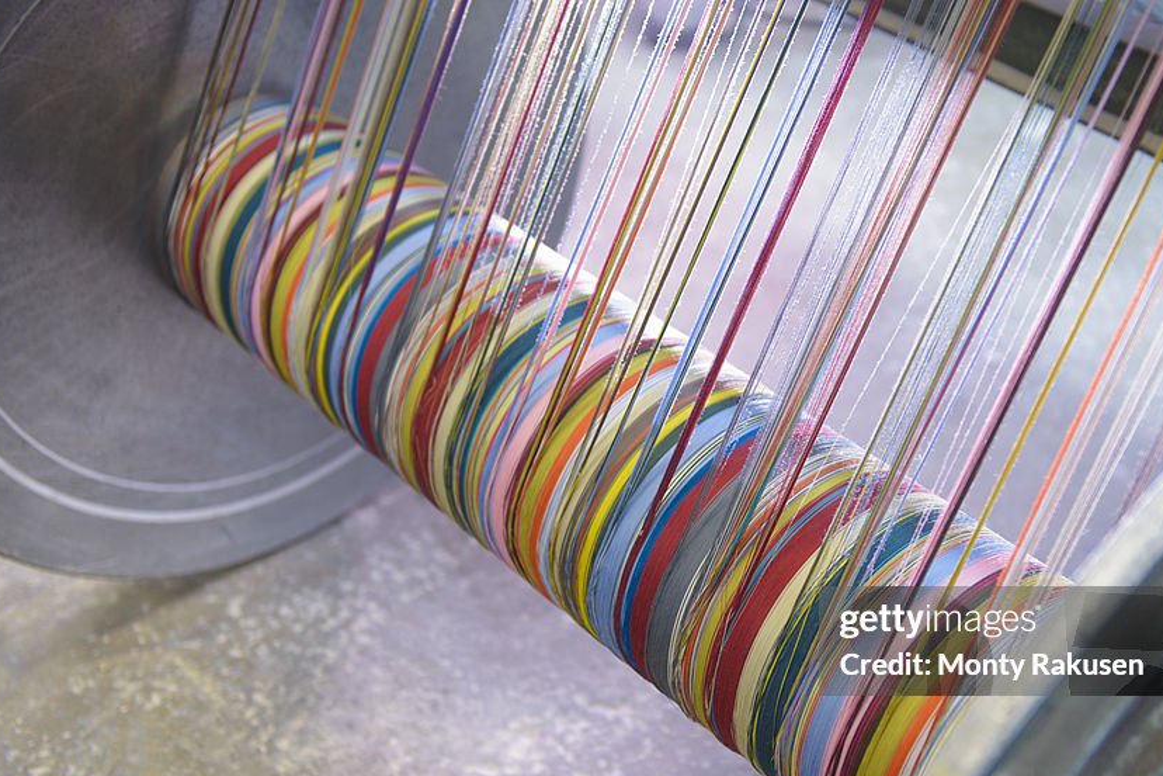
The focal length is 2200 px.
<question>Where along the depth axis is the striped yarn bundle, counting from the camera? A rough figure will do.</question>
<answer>Roughly 1.9 meters</answer>
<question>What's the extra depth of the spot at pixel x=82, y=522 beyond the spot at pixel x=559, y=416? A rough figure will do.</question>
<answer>Roughly 0.5 meters</answer>
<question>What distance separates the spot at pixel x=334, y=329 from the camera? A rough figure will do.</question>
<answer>Roughly 2.1 meters</answer>
